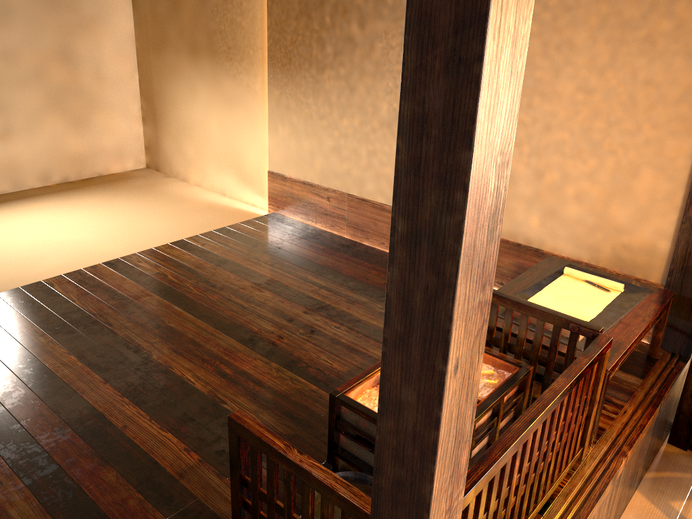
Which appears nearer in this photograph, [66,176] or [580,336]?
[580,336]

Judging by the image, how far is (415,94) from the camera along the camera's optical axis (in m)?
0.72

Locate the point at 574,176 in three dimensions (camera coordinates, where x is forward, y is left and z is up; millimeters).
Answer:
(3016, -1148, 333)

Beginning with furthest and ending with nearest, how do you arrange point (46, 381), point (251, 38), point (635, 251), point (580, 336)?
point (251, 38)
point (635, 251)
point (46, 381)
point (580, 336)

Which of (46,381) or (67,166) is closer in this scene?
(46,381)

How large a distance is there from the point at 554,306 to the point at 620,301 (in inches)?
12.8

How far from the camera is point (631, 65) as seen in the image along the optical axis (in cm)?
271

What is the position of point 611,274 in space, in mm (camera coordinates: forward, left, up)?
(2910, -1292, -155)

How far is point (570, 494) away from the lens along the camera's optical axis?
2014 mm

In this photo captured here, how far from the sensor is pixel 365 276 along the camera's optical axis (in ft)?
11.7

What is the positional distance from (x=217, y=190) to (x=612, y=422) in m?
3.66

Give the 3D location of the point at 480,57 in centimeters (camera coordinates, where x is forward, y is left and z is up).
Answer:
(65, -15, 20)

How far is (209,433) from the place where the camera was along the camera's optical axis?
223 cm

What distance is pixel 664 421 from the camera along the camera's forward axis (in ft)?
9.05

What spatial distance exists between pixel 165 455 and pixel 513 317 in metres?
1.44

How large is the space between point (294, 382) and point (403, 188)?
1919mm

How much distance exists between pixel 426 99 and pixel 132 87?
526 cm

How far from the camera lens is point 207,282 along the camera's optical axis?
341 centimetres

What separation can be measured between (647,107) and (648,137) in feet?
0.44

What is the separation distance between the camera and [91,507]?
1.88 m

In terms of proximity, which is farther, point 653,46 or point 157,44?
point 157,44

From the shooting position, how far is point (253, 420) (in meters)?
1.54

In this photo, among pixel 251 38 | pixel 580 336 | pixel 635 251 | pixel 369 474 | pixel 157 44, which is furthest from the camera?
pixel 157 44
